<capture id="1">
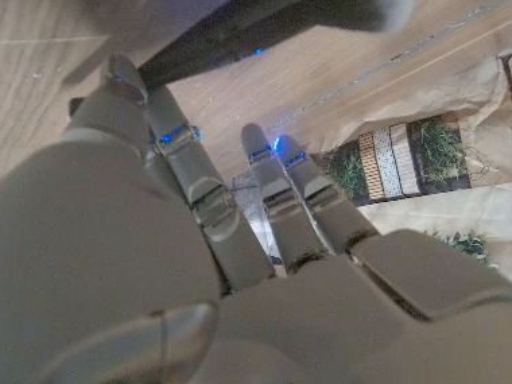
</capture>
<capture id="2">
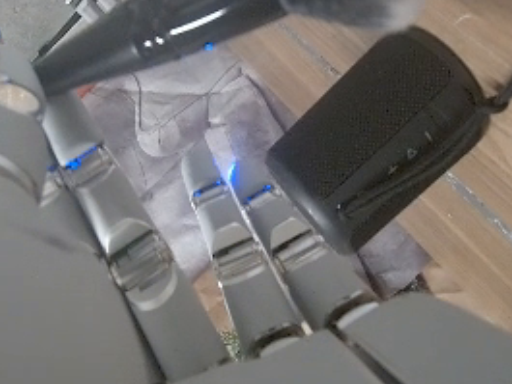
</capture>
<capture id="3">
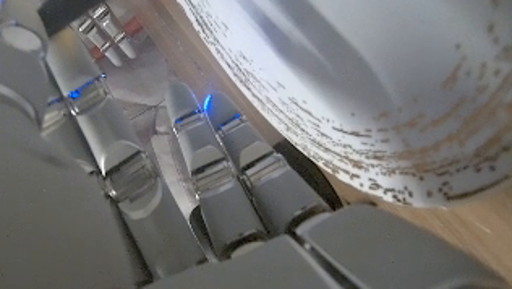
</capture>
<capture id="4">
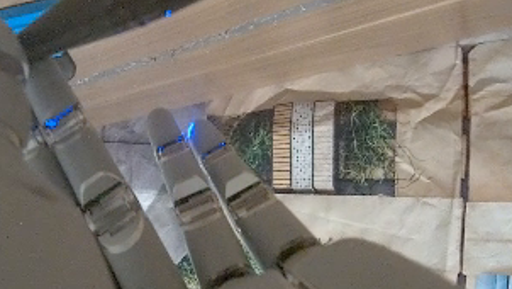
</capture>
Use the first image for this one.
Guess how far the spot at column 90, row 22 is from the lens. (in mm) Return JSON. {"estimate_mm": 123}
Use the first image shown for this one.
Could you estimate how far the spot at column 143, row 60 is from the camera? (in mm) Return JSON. {"estimate_mm": 159}
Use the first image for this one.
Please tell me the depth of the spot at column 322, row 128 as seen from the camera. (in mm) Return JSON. {"estimate_mm": 566}
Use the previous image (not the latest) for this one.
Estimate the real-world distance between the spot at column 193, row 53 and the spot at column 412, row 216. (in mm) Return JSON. {"estimate_mm": 327}
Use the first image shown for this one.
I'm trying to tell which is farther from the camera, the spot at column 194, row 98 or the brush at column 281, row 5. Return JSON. {"estimate": "spot at column 194, row 98"}
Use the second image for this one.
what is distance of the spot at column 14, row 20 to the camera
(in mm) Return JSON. {"estimate_mm": 862}
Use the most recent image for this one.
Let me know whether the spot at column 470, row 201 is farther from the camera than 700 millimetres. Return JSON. {"estimate": false}
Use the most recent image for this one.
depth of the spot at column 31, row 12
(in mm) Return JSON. {"estimate_mm": 236}
